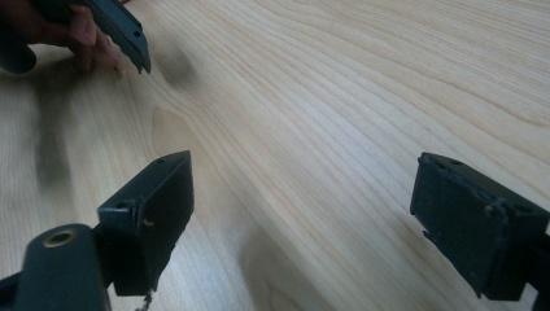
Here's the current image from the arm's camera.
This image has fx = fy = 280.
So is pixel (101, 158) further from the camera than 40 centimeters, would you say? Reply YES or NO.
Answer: NO
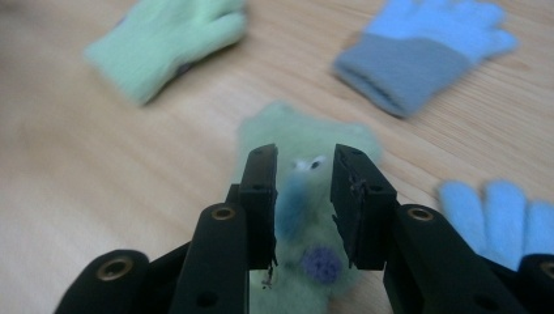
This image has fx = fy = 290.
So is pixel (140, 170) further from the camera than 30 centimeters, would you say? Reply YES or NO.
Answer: NO
